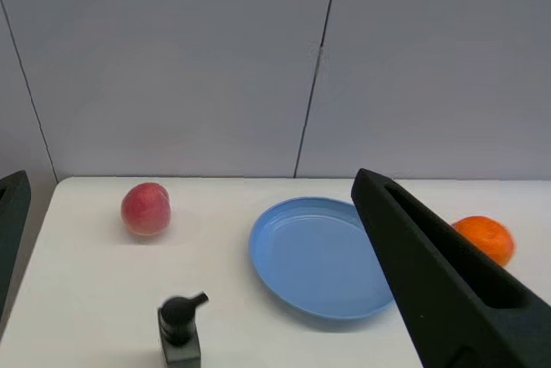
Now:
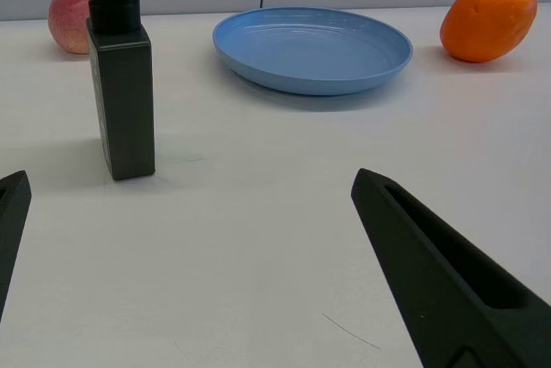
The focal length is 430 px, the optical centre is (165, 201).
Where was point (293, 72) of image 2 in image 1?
[311, 279]
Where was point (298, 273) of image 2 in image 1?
out of view
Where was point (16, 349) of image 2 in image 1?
out of view
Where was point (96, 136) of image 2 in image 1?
[158, 347]
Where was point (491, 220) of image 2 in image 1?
out of view
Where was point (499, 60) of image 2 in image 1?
hidden
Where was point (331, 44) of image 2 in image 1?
[347, 241]
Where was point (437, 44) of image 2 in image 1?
hidden
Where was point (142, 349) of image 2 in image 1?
out of view
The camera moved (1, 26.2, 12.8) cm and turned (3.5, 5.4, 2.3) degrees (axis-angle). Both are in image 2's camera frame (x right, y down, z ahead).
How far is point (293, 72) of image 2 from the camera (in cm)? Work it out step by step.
Same point in image 1: (311, 279)
Lens distortion: small
Corrected for the turn = (311, 279) rotated by (-3.5, -5.4, -2.3) degrees = (272, 299)
Shift in y = 299 − 72 = 227 px
Pixels from centre = 299 − 201 = 98 px
Depth = (focal length × move down − pixels from centre × move ahead) ÷ shift = (430 × 26.2 − 98 × 12.8) ÷ 227 = (11266 − 1254.4) ÷ 227 = 10011.6 ÷ 227 = 44.1 cm
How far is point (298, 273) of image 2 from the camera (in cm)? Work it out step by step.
Same point in image 1: out of view, so can't triangulate
Depth by eye ≈ 24.9 cm
